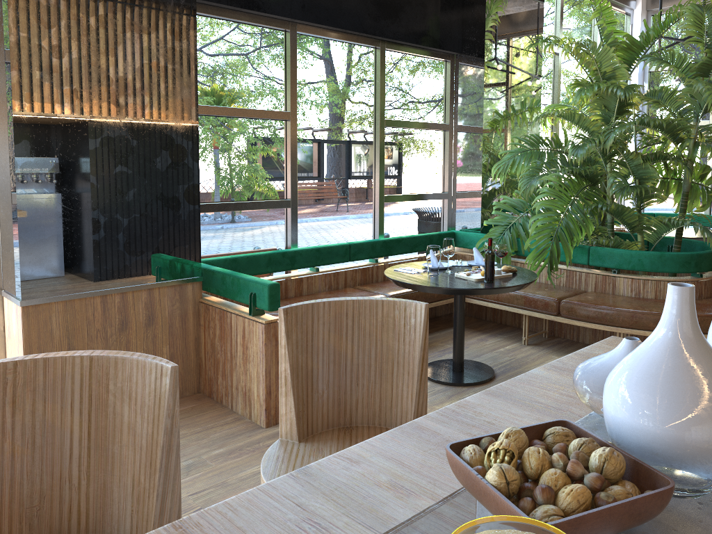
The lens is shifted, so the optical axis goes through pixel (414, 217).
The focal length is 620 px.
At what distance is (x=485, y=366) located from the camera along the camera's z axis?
463 centimetres

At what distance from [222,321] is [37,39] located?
73.9 inches

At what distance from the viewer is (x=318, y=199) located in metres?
5.24

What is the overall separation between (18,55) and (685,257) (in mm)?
4697

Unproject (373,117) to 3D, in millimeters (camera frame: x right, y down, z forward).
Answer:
(-376, -909, 5622)

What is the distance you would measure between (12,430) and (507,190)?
5.49 metres

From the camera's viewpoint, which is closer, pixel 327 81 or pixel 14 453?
pixel 14 453

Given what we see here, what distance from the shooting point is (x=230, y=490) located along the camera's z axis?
2901mm

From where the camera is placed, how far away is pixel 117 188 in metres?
3.63

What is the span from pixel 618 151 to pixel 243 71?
11.0ft

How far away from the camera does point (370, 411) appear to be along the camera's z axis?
1.96 metres

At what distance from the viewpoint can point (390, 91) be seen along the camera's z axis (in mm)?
5748

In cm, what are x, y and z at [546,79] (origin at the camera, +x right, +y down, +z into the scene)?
(163, -171, 763)

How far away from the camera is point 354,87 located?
5438 millimetres

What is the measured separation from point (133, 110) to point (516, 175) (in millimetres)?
3507

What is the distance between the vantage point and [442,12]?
5.97 meters

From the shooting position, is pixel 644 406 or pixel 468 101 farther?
pixel 468 101

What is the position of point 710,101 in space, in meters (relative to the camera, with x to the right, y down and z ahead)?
(2.23, -0.88, 4.66)

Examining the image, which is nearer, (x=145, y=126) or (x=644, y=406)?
(x=644, y=406)

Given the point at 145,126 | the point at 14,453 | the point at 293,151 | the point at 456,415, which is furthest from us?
the point at 293,151

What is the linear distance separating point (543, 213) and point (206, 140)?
109 inches

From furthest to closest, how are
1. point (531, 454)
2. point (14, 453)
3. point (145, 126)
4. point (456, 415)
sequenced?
point (145, 126)
point (14, 453)
point (456, 415)
point (531, 454)

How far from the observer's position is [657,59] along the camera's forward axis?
532 cm
